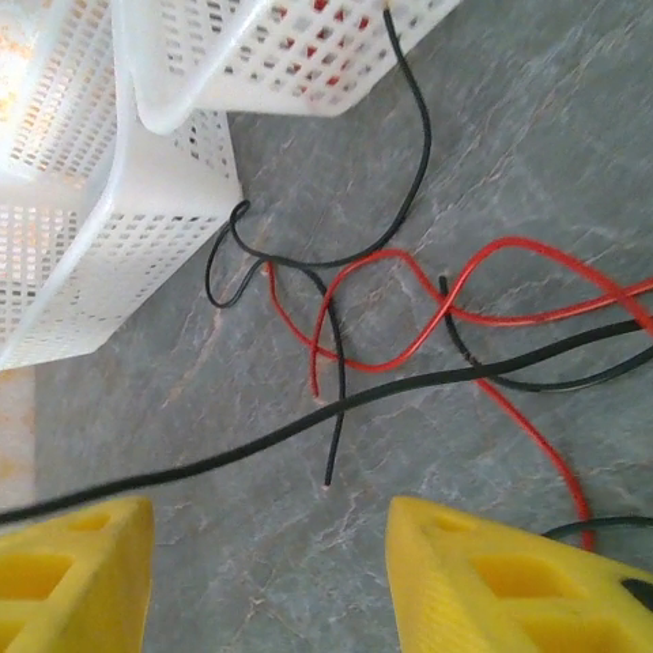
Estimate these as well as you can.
distance from fingertips to the white basket at [102, 204] in cm? A rough figure will do. Answer in JSON.

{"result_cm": 23}

